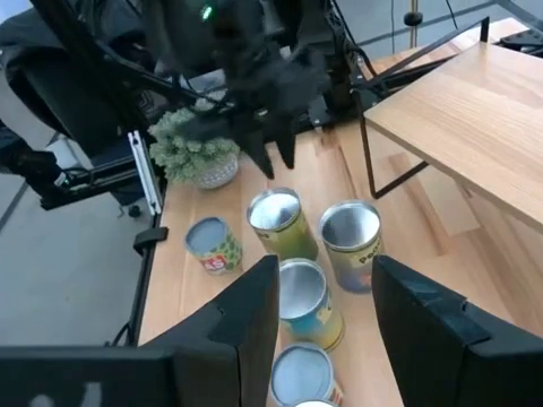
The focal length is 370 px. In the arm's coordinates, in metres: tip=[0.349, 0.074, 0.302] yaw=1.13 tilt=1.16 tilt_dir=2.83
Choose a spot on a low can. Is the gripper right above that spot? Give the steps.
Low can: at (312, 320)
Spot straight below the gripper: below the image
Offset right in the image ~ -0.062 m
Offset up in the image ~ 0.109 m
Image right, in the arm's axes = (cos(yaw), sin(yaw)) = (cos(1.13), sin(1.13)) = (0.427, 0.904)
Image up, in the arm's axes = (-sin(yaw), cos(yaw)) = (-0.904, 0.427)
Move = offset right * image right + offset up * image up = -0.062 * (0.427, 0.904) + 0.109 * (-0.904, 0.427) = (-0.125, -0.010) m
New position = tip + move = (0.349, 0.074) + (-0.125, -0.010) = (0.224, 0.064) m
Length of the move = sqrt((-0.125)**2 + (-0.010)**2) = 0.125 m
Lined up (within 0.02 m)? 0.125 >= 0.02, so no
